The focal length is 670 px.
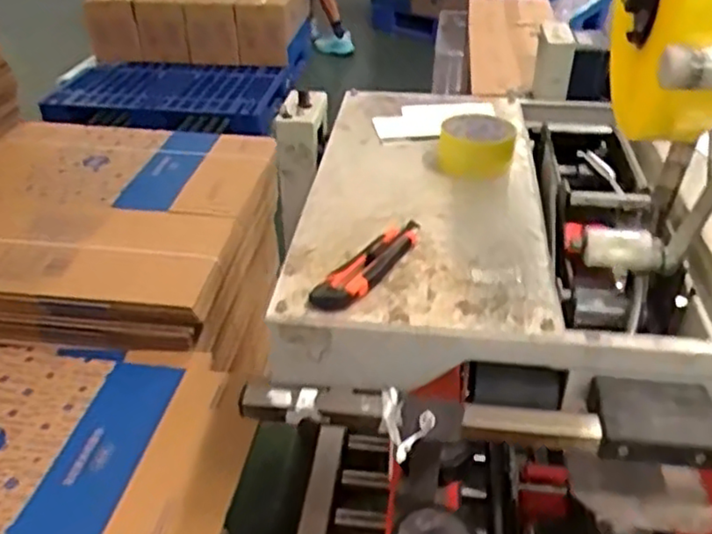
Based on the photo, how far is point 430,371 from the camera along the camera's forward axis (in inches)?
24.12

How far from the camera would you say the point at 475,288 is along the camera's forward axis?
63.7 centimetres

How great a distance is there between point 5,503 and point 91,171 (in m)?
0.64

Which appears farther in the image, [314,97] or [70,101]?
[70,101]

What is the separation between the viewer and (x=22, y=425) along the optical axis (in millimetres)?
842

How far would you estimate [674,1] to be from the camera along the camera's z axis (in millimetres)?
503

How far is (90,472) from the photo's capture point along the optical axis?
31.77 inches

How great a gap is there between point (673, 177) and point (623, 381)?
24.2 cm

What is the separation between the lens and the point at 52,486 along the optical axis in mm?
784

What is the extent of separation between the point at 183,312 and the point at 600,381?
594mm

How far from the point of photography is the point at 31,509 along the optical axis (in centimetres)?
75.8

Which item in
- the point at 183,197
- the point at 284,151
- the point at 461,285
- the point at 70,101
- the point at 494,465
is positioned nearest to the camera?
the point at 461,285

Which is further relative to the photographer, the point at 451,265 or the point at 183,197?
the point at 183,197

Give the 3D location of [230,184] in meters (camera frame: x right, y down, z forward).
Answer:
(-0.250, -0.164, 1.338)

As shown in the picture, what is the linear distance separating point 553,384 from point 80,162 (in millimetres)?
941

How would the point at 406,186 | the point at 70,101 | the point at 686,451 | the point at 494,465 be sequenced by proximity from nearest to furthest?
the point at 686,451 → the point at 406,186 → the point at 494,465 → the point at 70,101

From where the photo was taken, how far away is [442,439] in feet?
1.84

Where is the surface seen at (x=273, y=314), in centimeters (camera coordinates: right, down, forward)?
(-7.4, 4.3, 60.0)

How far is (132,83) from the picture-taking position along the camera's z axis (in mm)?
2693

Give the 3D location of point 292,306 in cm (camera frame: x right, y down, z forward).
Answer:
(-5.7, 3.5, 60.9)

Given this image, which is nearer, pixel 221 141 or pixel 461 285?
pixel 461 285

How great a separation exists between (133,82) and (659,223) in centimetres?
241.4

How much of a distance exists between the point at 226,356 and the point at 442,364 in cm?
83.5
